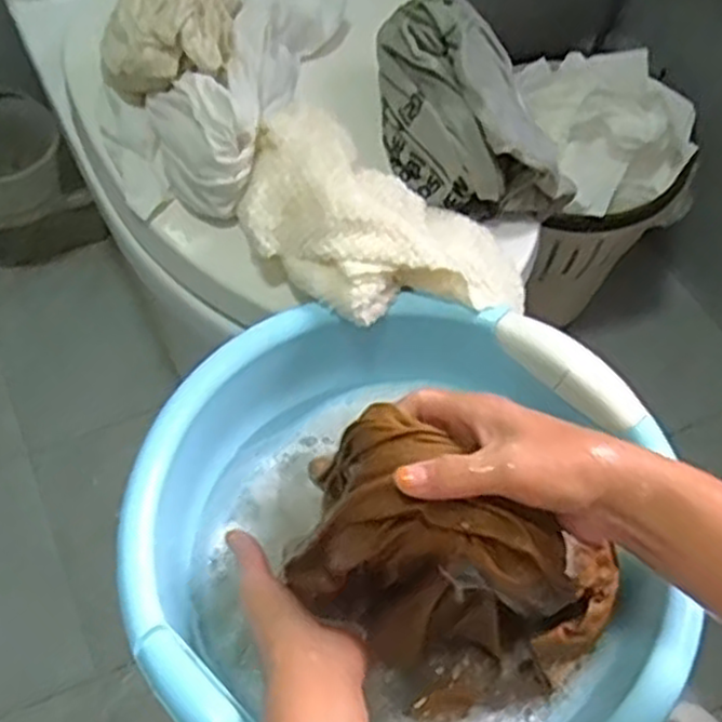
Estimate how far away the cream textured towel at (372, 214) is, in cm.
57.5
